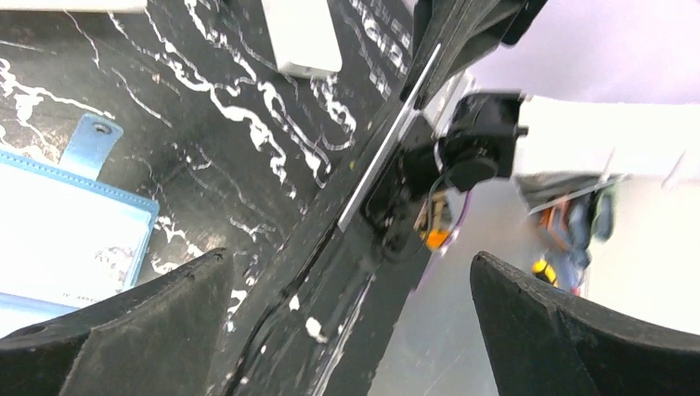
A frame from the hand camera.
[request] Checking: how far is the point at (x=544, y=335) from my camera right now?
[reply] 3.5 inches.
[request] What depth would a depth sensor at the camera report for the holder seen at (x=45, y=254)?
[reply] 8.9 inches.
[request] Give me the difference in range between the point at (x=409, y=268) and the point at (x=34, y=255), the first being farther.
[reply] 9.2 inches.
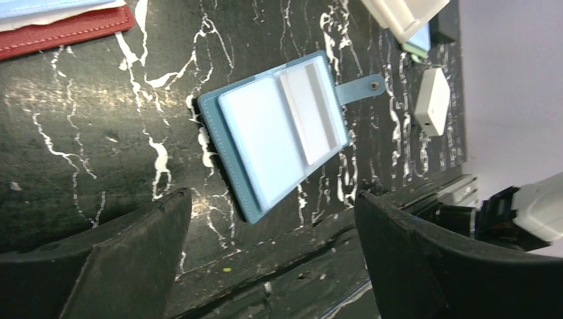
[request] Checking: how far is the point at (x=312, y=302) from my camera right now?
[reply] 11.3 inches.
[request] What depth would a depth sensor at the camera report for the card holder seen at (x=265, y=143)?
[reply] 9.0 inches.
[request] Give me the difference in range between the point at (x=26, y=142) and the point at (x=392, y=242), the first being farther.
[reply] 1.5 inches.
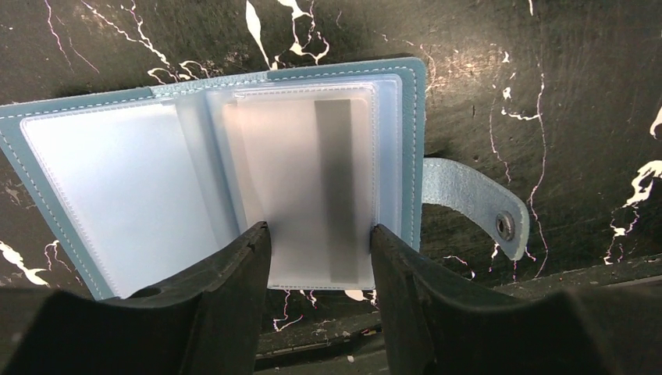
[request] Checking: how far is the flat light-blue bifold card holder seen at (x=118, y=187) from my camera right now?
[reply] 5.4 inches.
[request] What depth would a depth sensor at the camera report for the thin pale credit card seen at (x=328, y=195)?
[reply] 5.4 inches.
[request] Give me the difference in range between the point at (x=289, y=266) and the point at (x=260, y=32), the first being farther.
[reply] 1.5 inches.
